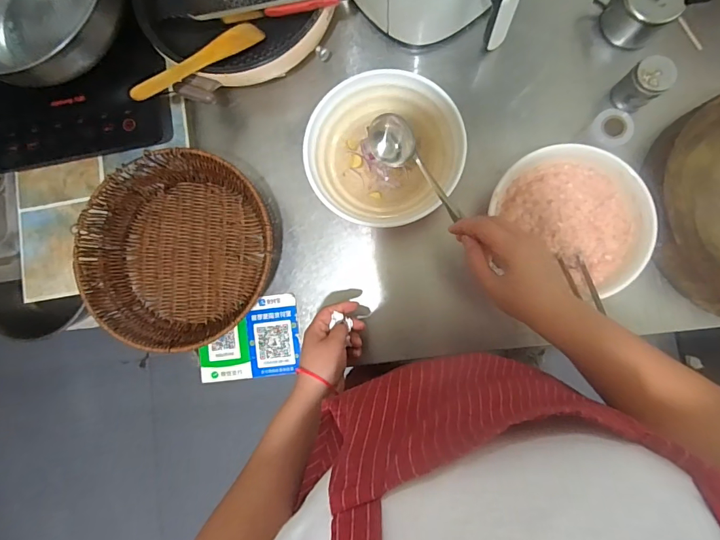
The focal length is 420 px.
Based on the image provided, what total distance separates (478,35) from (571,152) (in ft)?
0.792

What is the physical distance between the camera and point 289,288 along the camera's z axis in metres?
0.635

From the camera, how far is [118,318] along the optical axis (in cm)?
61.0

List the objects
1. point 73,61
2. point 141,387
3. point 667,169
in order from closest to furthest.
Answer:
1. point 667,169
2. point 73,61
3. point 141,387

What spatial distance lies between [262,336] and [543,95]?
21.88 inches

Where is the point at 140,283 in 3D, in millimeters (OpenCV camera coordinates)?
(-348, 21, 654)

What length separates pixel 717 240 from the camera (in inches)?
20.37

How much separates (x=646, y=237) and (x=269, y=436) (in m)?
0.501

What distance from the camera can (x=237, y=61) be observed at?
1.937ft

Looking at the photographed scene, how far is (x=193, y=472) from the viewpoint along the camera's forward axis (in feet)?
4.827

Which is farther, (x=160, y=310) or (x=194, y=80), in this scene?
(x=160, y=310)

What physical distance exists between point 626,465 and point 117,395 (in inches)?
63.95

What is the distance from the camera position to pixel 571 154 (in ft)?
1.775

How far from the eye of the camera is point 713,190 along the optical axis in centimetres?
52.0

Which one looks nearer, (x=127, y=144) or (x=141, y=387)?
(x=127, y=144)

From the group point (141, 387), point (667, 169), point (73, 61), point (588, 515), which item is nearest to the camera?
point (588, 515)

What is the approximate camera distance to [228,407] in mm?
1502

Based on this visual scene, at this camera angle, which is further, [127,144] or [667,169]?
[127,144]

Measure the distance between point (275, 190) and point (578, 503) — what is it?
1.796ft

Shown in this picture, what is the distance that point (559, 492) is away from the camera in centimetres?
22.2

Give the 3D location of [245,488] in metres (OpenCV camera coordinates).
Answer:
(-0.115, 0.218, 0.423)

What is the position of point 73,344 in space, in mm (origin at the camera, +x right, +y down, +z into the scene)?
(-1000, 258, 1446)

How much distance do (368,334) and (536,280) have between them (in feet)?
1.161
